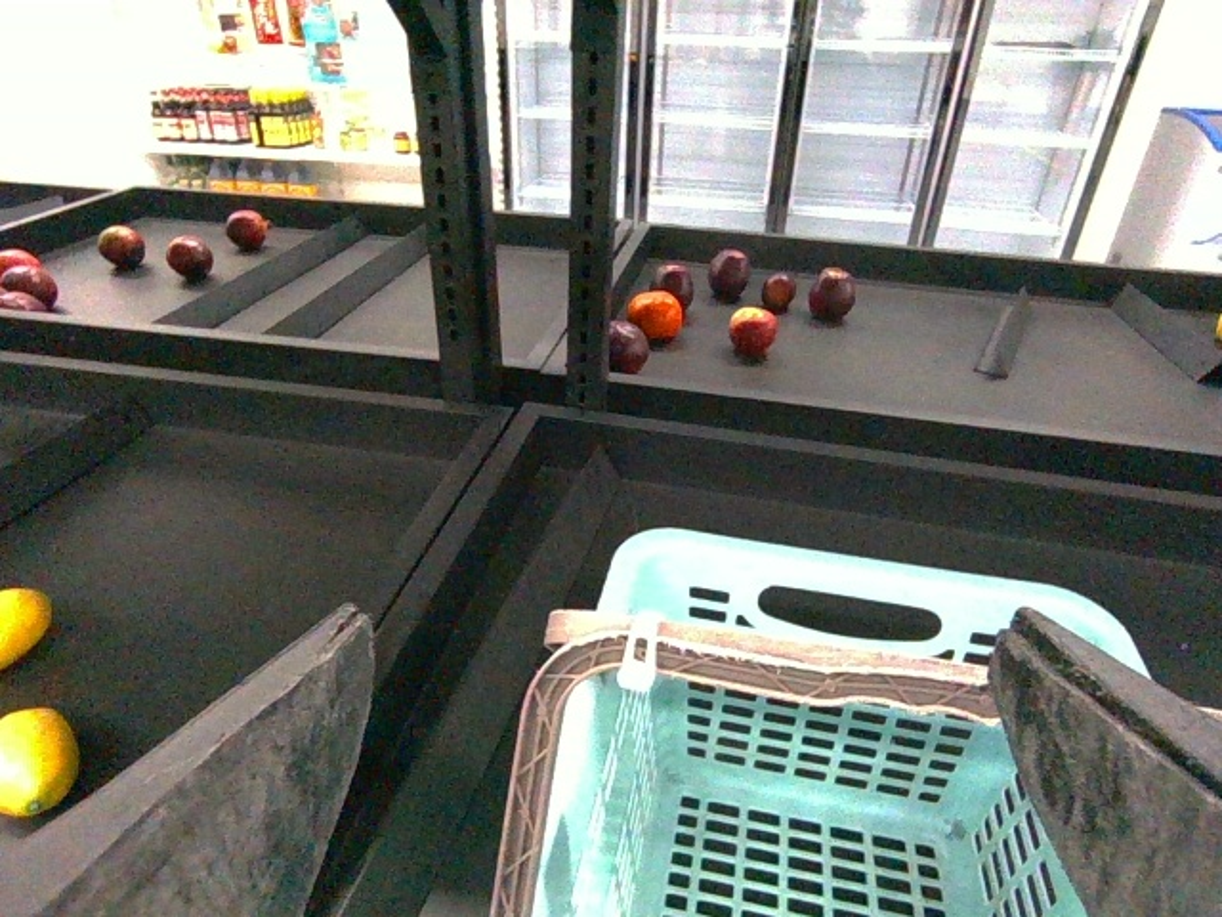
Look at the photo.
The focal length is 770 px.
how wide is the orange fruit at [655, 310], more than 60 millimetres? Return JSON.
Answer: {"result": true}
